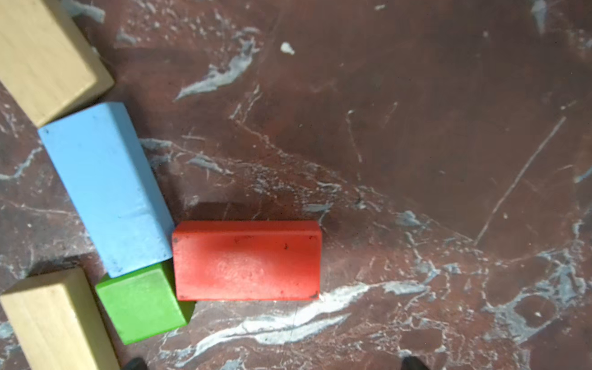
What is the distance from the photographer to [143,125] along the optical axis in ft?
0.401

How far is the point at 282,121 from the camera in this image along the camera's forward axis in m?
0.127

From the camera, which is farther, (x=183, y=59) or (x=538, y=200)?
(x=538, y=200)

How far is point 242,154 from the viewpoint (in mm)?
129

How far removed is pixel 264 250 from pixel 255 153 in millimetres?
38

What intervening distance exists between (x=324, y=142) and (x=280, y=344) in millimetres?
95

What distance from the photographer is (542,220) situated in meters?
0.148

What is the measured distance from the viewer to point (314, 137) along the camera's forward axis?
5.12 inches

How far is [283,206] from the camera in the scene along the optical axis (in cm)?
13.5

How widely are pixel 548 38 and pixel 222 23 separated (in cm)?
12.9

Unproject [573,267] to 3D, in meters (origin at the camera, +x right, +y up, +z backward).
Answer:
(0.132, -0.037, -0.155)

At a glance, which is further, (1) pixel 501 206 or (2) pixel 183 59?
(1) pixel 501 206

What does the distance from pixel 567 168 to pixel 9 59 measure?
22.5cm

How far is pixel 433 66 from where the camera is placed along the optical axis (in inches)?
5.06

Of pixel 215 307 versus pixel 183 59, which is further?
pixel 215 307

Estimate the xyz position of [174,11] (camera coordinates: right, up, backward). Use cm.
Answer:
(-4.6, 6.1, -11.5)

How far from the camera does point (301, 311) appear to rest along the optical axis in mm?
148

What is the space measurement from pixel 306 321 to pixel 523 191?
0.113 meters

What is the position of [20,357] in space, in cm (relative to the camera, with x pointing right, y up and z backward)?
(-13.9, -8.1, -13.9)

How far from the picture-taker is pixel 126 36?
0.115 meters

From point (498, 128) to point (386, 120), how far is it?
4.8cm
